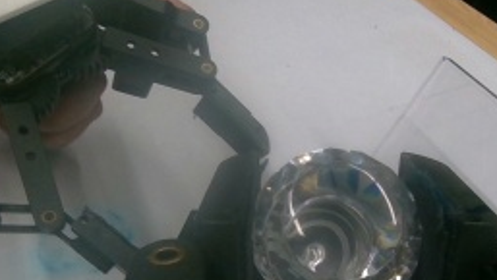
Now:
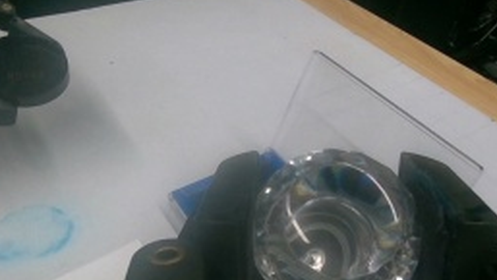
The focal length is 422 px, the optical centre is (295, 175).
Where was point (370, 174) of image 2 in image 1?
moved
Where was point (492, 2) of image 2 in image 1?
out of view
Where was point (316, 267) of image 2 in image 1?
moved
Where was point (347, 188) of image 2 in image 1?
moved
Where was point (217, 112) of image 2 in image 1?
[299, 112]
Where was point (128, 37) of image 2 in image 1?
[202, 12]
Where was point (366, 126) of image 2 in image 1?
out of view
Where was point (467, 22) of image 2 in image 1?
out of view
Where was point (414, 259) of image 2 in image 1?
on the gripper
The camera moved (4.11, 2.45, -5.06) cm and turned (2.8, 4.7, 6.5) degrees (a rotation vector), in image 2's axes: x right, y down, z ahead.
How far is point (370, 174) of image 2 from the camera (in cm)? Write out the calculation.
Same point in image 1: it moved, so can't triangulate
Depth by eye ~ 9.1 cm
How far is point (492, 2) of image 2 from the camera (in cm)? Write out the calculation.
Same point in image 1: out of view, so can't triangulate
Depth by eye ~ 174.3 cm
